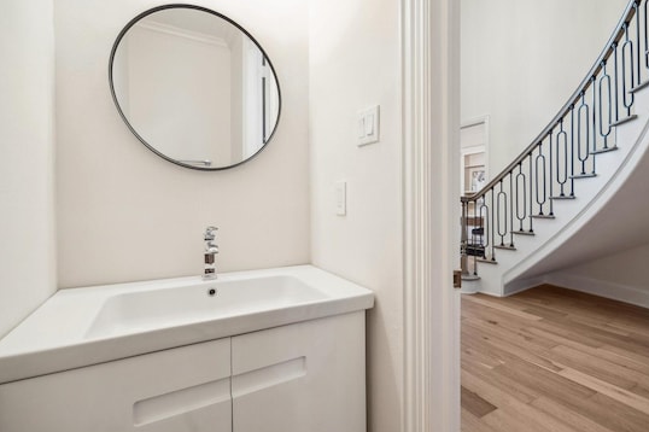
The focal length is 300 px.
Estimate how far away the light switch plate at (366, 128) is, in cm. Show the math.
Edges: (368, 107), (368, 144)
True span: about 12.4 cm
Span in pixels = 144 - 107 = 37 px
Distance = focal length * true span / span in pixels = 300 * 12.4 / 37 = 100.5 cm
